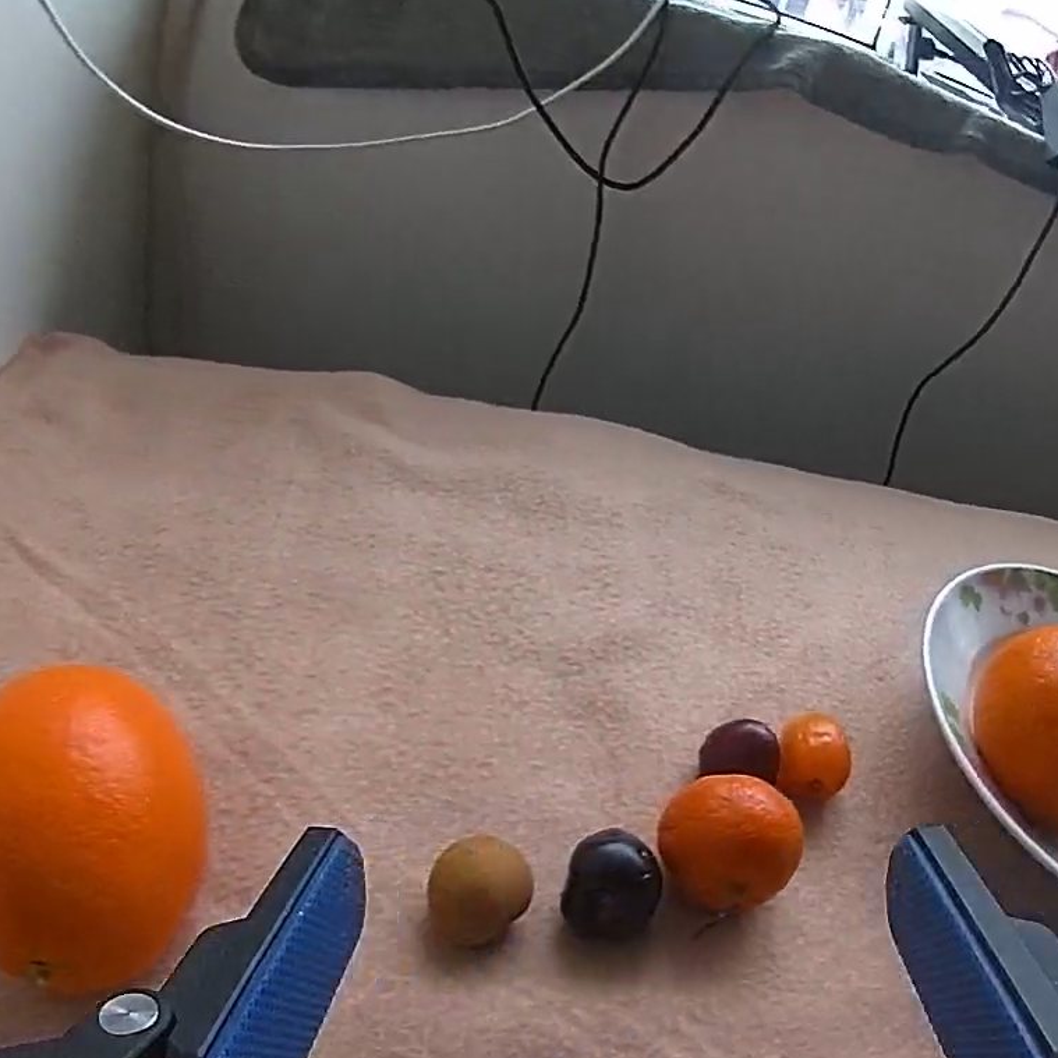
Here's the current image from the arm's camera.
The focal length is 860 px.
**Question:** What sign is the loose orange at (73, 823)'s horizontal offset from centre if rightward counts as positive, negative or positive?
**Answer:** negative

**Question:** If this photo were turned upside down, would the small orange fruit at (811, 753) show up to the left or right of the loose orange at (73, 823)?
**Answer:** left

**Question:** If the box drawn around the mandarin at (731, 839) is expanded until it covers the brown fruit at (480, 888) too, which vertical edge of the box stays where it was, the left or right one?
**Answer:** right

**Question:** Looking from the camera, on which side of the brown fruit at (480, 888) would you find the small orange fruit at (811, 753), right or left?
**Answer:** right

